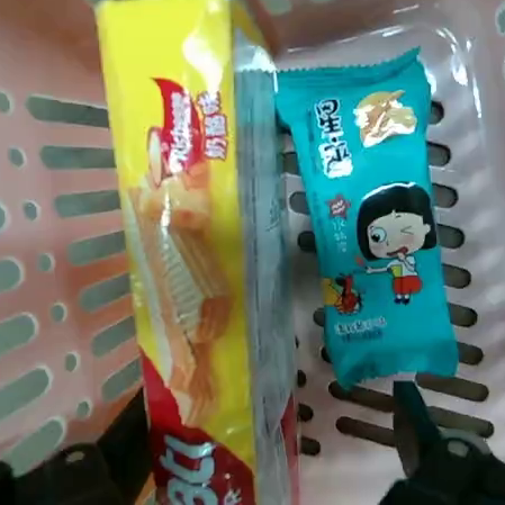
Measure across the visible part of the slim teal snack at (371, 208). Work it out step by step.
Physical size ≈ 11.8 cm
Endpoints: (348, 68), (399, 372)
Apparent size = √((399 − 348)² + (372 − 68)²) = 308 px
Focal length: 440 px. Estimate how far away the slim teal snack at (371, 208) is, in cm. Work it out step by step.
Distance = focal length × physical size ÷ apparent size = 440 × 11.8 ÷ 308 = 16.9 cm
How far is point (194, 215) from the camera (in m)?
0.102
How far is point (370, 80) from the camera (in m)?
0.156
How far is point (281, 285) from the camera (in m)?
0.167
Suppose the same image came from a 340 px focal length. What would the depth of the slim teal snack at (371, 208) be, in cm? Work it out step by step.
Distance = focal length × physical size ÷ apparent size = 340 × 11.8 ÷ 308 = 13.0 cm
